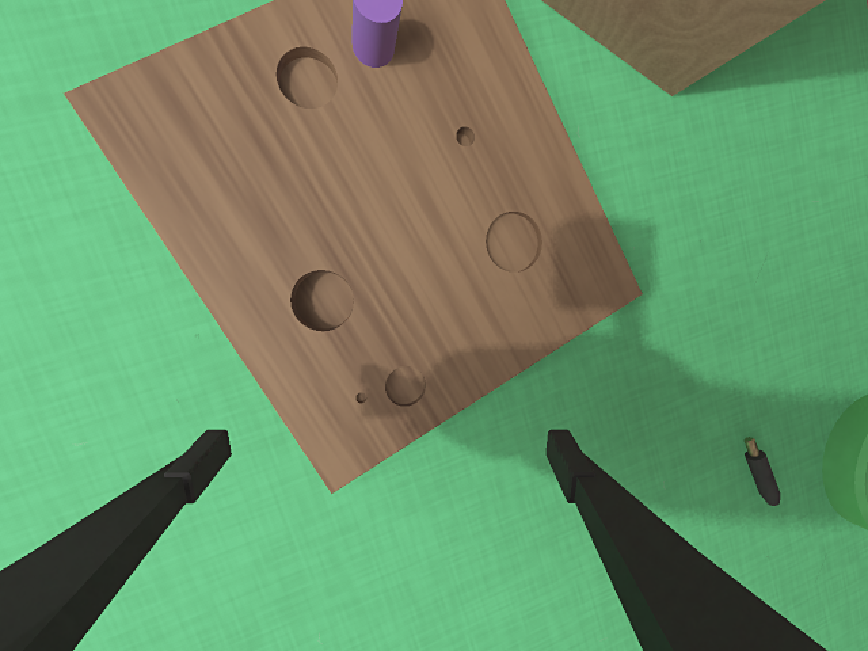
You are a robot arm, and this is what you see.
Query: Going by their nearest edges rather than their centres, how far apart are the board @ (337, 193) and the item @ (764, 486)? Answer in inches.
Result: 4.6 inches
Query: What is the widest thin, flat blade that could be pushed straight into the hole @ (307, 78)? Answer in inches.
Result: 1.0 inches
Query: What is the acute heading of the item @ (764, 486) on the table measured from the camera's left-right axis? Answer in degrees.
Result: 63 degrees
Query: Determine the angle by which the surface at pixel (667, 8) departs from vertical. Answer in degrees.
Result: 0 degrees
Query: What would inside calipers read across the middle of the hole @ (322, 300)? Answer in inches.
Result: 1.0 inches
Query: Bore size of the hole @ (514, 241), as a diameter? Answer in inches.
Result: 1.1 inches
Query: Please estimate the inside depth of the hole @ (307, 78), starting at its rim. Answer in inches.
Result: 0.3 inches
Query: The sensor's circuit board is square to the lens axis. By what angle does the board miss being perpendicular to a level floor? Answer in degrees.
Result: 78 degrees
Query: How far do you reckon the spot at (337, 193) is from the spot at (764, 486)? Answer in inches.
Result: 11.3 inches
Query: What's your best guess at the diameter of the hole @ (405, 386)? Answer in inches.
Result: 0.7 inches
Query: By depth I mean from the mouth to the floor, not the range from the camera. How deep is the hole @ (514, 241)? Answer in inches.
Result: 0.2 inches
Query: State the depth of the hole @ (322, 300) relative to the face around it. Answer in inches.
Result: 0.5 inches
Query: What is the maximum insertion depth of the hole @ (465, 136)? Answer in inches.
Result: 0.3 inches
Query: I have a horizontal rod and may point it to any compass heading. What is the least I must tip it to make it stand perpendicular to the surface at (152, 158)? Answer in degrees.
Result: 90 degrees
